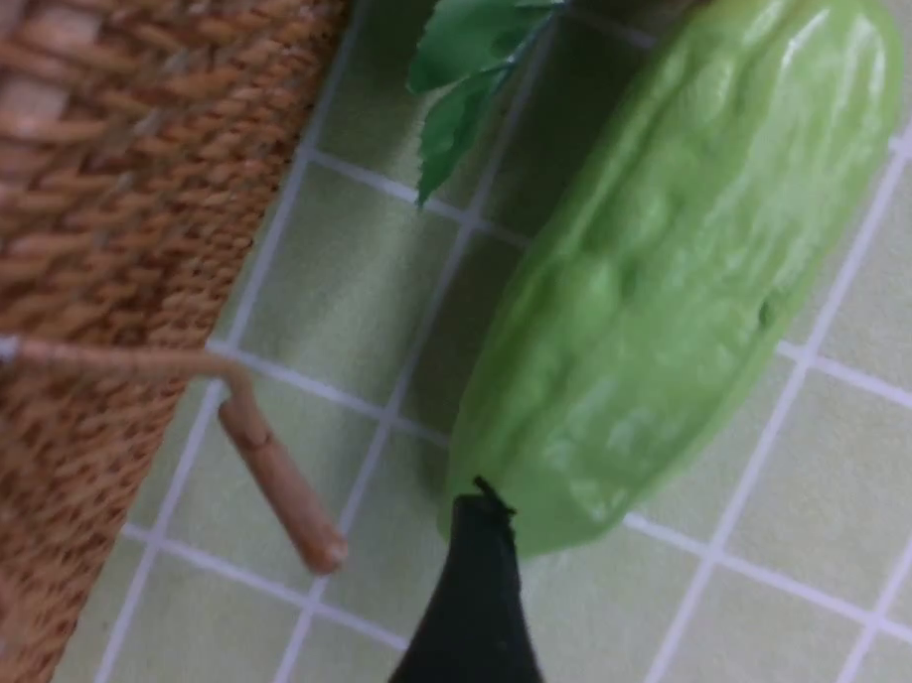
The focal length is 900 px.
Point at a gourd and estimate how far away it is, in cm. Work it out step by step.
Pixel: (678, 267)
Edge pixels: (567, 194), (784, 332)
Size in the image = √((784 - 567)² + (332 - 194)²) = 257 px
True size ≈ 4.5 cm
Depth = focal length · true size / size in the image = 900 · 4.5 / 257 = 15.8 cm
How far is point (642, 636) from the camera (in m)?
0.202
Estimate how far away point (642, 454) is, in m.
0.158
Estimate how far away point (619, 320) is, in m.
0.151
